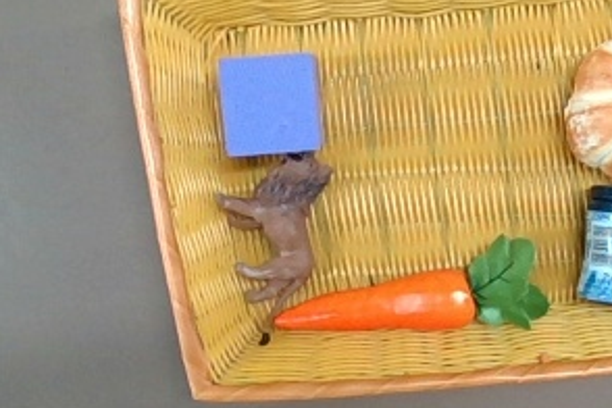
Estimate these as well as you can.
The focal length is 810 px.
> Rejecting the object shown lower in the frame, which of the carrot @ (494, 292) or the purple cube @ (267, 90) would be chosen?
The purple cube
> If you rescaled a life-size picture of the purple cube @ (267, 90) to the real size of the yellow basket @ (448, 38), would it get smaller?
No
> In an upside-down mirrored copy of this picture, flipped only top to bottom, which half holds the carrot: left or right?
Right
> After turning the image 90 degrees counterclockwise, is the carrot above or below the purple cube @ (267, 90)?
Above
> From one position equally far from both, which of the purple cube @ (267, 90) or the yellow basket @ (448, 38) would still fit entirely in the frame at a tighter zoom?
The purple cube
